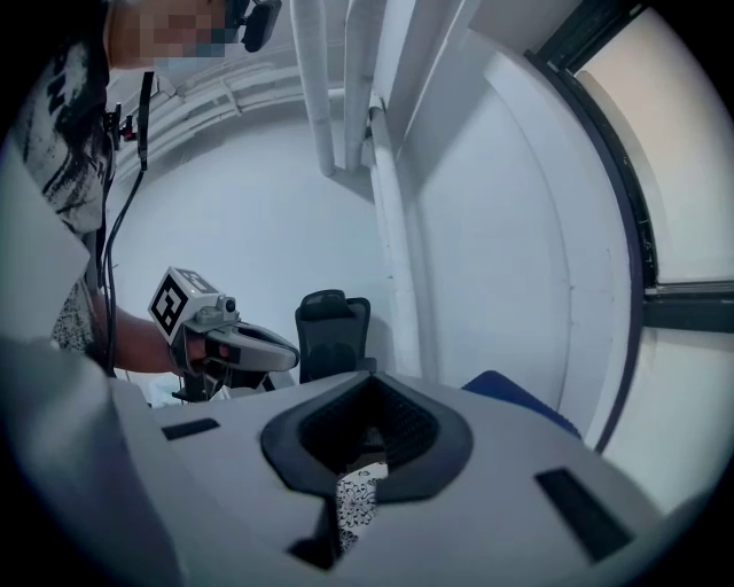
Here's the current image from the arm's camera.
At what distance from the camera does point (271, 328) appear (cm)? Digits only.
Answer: 115.7
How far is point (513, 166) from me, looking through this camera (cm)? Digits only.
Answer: 31.0
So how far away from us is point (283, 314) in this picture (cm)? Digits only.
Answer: 117.2
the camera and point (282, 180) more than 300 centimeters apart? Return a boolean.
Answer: False
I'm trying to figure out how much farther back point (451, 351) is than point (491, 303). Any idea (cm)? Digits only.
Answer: 28.5
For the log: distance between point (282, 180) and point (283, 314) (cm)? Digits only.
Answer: 105.9
